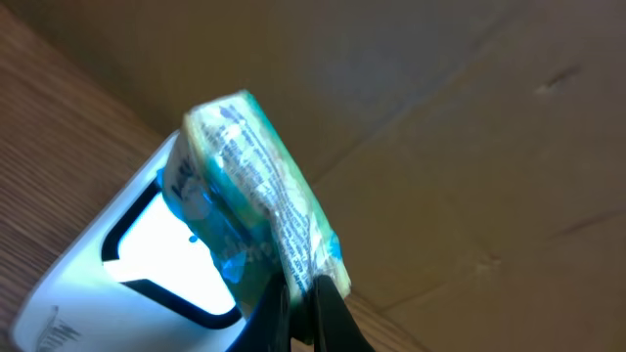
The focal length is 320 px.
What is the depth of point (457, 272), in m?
0.261
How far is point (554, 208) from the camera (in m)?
0.211
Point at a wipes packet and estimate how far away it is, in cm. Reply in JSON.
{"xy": [238, 192], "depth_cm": 8.8}
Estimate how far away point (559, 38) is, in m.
0.164
